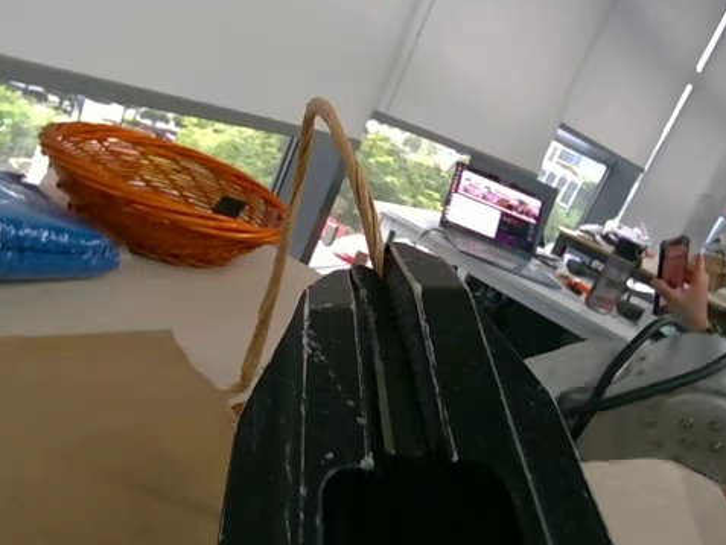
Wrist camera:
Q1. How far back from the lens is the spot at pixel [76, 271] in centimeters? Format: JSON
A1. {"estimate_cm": 46.7}

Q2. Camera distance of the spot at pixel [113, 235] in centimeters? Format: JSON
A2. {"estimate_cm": 55.4}

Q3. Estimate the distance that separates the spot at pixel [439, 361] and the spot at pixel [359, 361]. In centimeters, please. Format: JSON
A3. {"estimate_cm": 0.9}

